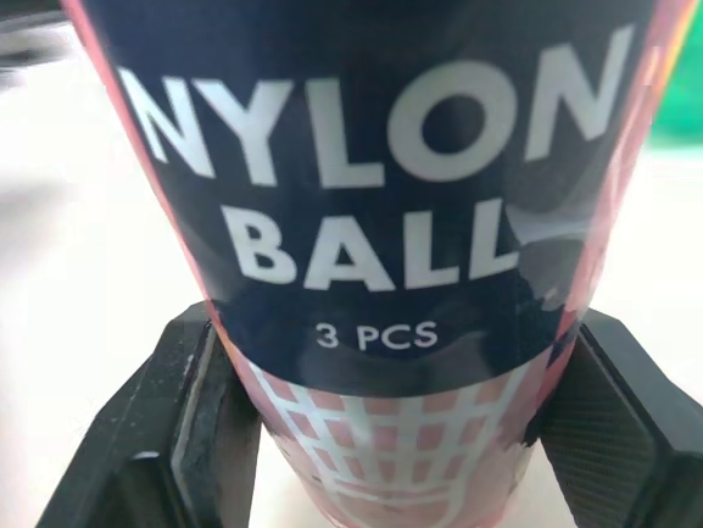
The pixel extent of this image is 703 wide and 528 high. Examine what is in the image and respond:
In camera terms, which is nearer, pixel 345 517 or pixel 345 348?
pixel 345 348

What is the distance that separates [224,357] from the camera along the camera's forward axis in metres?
0.07

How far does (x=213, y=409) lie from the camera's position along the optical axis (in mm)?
59

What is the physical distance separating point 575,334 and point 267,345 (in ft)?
0.12

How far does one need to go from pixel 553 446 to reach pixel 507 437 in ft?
0.04

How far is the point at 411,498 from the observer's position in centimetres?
6.8

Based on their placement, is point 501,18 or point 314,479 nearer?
point 501,18

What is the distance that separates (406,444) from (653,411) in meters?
0.03

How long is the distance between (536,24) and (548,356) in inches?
1.49

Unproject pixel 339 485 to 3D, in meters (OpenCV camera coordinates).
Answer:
(-0.002, 0.032, 0.070)

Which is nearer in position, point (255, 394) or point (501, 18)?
point (501, 18)

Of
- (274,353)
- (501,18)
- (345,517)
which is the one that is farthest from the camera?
(345,517)

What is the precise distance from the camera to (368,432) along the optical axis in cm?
6.0

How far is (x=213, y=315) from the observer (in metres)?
0.06

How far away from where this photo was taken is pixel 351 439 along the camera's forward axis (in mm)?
61

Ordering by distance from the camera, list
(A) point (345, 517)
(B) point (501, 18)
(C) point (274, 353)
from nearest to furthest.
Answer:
(B) point (501, 18) → (C) point (274, 353) → (A) point (345, 517)

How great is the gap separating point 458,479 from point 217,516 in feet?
0.11

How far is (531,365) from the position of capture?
57mm

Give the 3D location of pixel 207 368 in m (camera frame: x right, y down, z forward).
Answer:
(-0.019, 0.014, 0.064)

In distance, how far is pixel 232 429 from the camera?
0.06m

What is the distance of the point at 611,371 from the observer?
64 mm

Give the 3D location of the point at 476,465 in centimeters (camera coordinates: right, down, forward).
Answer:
(1.7, 2.7, 6.6)
